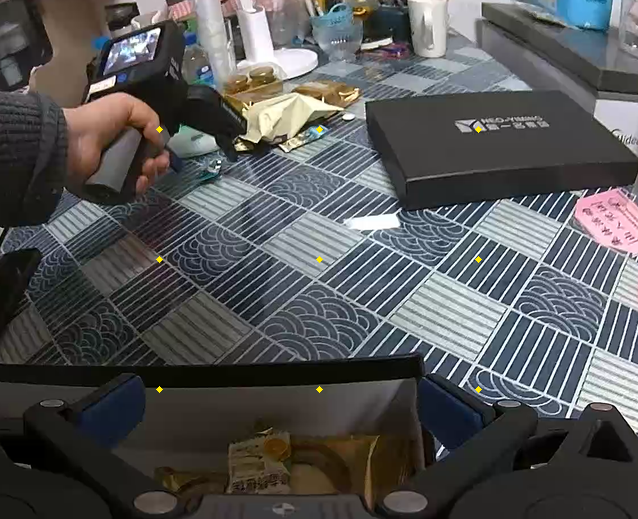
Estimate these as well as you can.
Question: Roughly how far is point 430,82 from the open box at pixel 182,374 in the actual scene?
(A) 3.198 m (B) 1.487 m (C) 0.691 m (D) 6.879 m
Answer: (C)

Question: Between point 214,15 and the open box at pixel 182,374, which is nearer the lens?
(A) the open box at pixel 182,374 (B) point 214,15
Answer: (A)

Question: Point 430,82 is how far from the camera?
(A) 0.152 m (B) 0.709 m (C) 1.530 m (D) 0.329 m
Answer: (B)

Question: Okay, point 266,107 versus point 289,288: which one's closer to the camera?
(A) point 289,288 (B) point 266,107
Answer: (A)

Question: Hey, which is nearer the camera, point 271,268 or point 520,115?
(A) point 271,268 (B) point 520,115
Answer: (A)

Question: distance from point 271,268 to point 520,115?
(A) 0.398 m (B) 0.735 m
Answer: (A)

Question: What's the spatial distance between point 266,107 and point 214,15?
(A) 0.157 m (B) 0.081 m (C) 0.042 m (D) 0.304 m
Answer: (D)

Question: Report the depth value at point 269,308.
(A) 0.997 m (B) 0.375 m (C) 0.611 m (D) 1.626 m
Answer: (B)

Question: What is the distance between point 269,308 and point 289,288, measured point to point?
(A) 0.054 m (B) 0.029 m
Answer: (B)

